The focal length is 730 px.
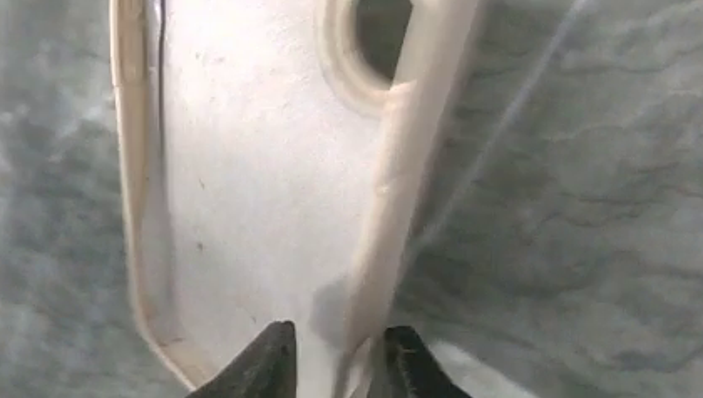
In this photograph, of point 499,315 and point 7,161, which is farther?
point 7,161

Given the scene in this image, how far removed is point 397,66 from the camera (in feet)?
0.460

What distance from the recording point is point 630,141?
123 millimetres

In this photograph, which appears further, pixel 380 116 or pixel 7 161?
pixel 7 161

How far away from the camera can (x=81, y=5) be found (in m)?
0.205

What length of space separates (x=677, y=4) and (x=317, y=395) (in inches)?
4.36

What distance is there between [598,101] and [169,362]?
0.135 meters

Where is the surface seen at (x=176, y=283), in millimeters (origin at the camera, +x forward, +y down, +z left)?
(196, 23, 47)

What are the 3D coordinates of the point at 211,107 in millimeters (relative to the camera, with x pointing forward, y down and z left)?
(173, -21, 33)

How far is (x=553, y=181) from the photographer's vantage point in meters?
0.133

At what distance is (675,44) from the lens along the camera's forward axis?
0.381ft

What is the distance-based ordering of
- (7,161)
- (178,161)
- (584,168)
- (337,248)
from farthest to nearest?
(7,161) → (178,161) → (337,248) → (584,168)

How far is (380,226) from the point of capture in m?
0.144

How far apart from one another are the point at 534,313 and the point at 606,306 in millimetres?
15

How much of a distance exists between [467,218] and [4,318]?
0.208 metres

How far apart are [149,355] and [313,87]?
115 mm

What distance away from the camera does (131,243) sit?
198 millimetres

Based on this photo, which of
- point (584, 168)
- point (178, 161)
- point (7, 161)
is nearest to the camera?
point (584, 168)

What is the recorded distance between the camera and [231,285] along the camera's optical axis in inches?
7.16

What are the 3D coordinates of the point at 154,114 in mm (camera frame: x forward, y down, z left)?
(187, -21, 50)

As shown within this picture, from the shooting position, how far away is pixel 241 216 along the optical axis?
0.174 meters

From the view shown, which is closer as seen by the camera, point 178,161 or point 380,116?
point 380,116

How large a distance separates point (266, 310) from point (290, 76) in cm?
5.7
